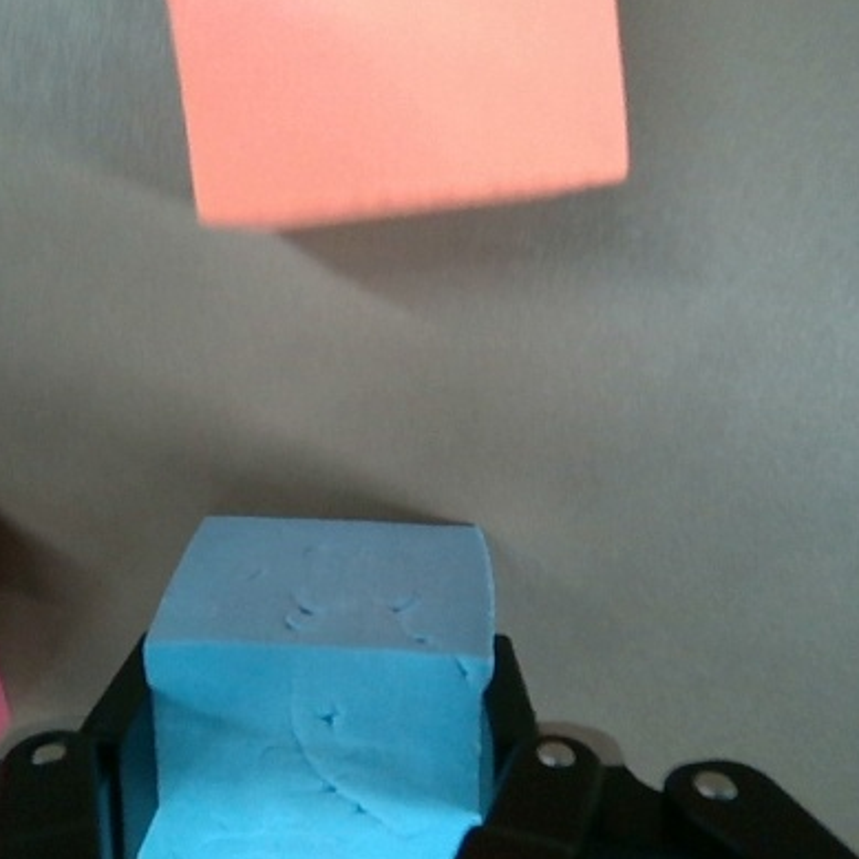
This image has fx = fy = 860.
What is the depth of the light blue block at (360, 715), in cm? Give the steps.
Physical size ≈ 5.1 cm
Edges: (155, 710), (481, 718)
Size in the image = √((481 − 155)² + (718 − 710)²) = 326 px
Depth = focal length × physical size ÷ size in the image = 860 × 5.1 ÷ 326 = 13.5 cm
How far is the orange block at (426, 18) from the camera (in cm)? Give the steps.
Physical size ≈ 5.8 cm
Edges: (175, 40), (615, 3)
Size in the image = √((615 − 175)² + (40 − 3)²) = 442 px
Depth = focal length × physical size ÷ size in the image = 860 × 5.8 ÷ 442 = 11.3 cm
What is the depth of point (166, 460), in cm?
18.8
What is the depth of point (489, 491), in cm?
18.8
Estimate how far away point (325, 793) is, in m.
0.134
